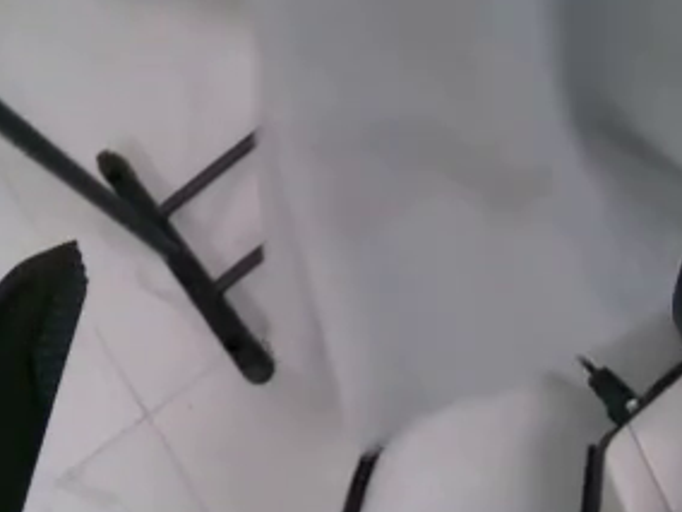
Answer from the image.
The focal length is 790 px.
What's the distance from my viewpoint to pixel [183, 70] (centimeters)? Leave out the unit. 116.4
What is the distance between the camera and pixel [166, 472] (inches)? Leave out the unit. 38.4
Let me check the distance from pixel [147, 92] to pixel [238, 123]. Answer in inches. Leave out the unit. 6.4
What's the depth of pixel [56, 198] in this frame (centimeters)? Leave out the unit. 113.7
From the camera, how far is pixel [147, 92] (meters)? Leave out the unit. 1.165
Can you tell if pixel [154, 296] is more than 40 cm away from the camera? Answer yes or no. Yes
